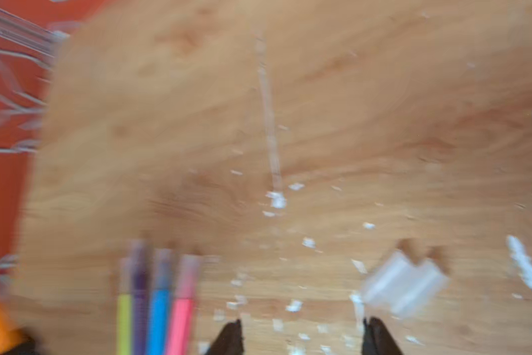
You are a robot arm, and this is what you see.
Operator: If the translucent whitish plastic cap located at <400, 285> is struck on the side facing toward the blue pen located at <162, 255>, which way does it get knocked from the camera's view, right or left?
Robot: Right.
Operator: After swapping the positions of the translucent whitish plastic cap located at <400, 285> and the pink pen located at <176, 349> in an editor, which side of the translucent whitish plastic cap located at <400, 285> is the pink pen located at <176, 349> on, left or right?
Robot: Right.
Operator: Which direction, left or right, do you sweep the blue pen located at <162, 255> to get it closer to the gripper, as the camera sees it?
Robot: Right.
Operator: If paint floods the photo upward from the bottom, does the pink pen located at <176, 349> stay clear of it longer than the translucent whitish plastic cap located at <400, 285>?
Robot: No.
